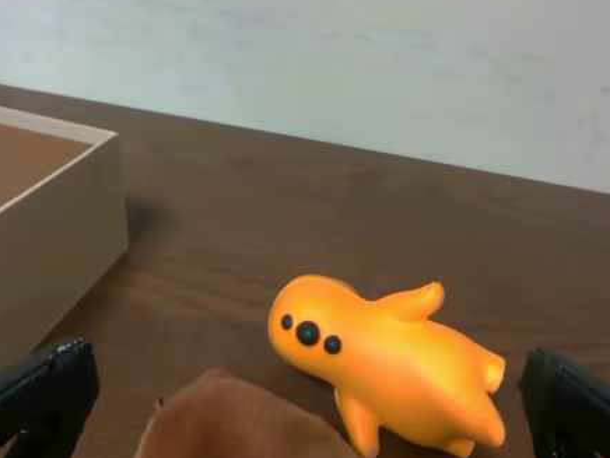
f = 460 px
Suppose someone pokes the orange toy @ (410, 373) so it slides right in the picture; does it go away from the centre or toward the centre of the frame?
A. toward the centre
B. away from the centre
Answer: B
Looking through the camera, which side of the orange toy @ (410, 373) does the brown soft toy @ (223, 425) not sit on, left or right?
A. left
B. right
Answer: B
